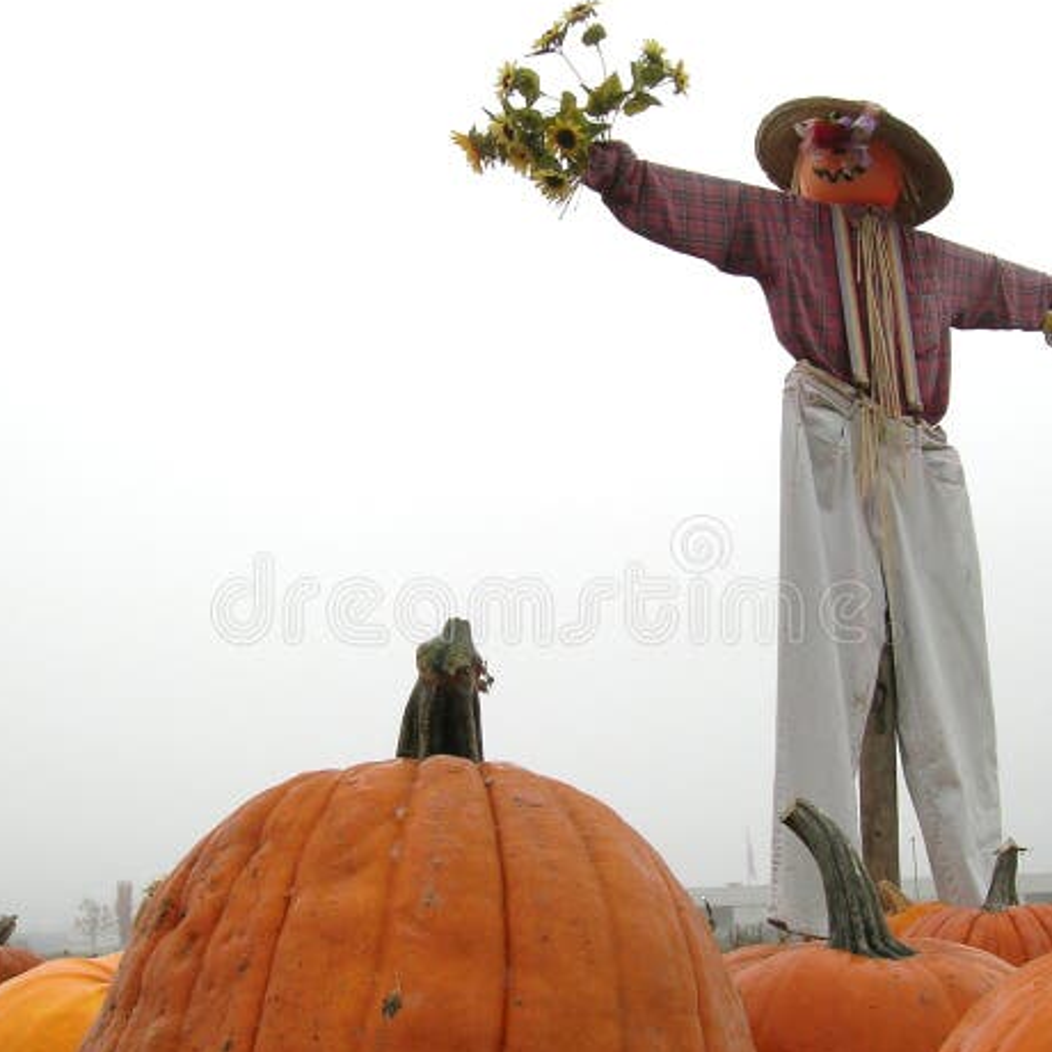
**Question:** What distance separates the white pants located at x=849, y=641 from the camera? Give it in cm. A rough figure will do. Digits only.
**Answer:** 294

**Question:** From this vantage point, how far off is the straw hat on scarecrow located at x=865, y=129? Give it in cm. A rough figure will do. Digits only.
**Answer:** 314

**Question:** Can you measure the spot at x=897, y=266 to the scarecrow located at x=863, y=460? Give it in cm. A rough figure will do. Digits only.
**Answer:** 44

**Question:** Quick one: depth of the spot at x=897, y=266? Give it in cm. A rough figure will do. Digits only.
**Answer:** 318

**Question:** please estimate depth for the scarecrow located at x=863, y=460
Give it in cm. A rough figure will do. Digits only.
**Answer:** 302

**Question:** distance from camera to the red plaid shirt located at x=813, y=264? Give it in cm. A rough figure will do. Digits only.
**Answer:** 312

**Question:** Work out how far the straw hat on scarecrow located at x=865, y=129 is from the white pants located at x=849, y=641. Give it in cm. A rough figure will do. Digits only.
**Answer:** 101

